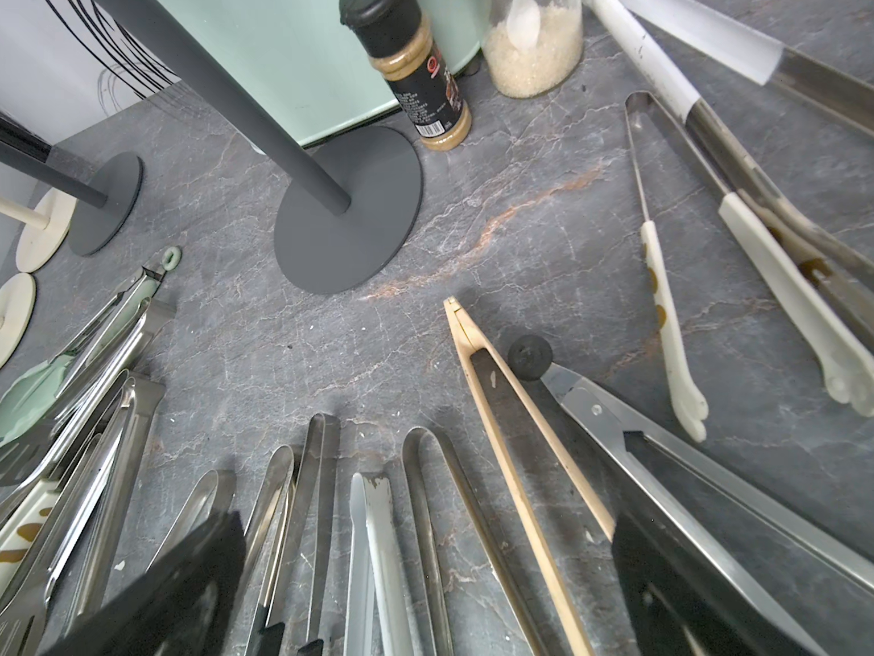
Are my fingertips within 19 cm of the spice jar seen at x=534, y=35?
No.
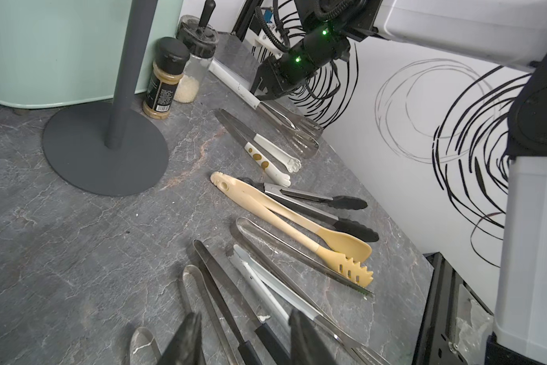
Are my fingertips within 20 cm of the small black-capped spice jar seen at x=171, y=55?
No.
